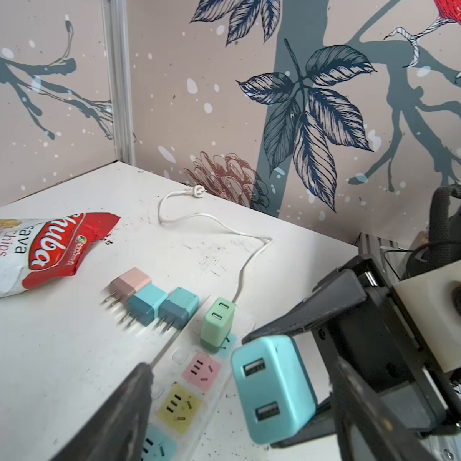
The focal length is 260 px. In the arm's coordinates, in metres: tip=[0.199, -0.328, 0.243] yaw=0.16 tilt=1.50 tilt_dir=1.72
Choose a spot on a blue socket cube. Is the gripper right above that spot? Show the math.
Blue socket cube: pixel (271, 378)
Where the gripper would land: below the picture
Gap right in the picture ≈ 0.021 m
Gap up in the picture ≈ 0.016 m
Picture right, in the arm's axes = (cos(yaw), sin(yaw)) = (cos(0.16), sin(0.16)) = (0.987, 0.159)
Picture up, in the arm's axes = (-sin(yaw), cos(yaw)) = (-0.159, 0.987)
Move = gap right · picture right + gap up · picture up = 0.021 · (0.987, 0.159) + 0.016 · (-0.159, 0.987) = (0.018, 0.019) m
Target = tip + move = (0.199, -0.328) + (0.018, 0.019) = (0.217, -0.309) m
Length of the move = √(0.018² + 0.019²) = 0.026 m
Lined up (within 0.02 m)? 0.026 ≥ 0.02, so no
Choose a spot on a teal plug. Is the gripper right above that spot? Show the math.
Teal plug: pixel (220, 315)
Where the gripper would land: below the picture
Gap right in the picture ≈ 0.001 m
Gap up in the picture ≈ 0.156 m
Picture right, in the arm's axes = (cos(yaw), sin(yaw)) = (cos(0.16), sin(0.16)) = (0.987, 0.159)
Picture up, in the arm's axes = (-sin(yaw), cos(yaw)) = (-0.159, 0.987)
Move = gap right · picture right + gap up · picture up = 0.001 · (0.987, 0.159) + 0.156 · (-0.159, 0.987) = (-0.024, 0.154) m
Target = tip + move = (0.199, -0.328) + (-0.024, 0.154) = (0.175, -0.174) m
Length of the move = √((-0.024)² + 0.154²) = 0.156 m
Lined up (within 0.02 m)? 0.156 ≥ 0.02, so no
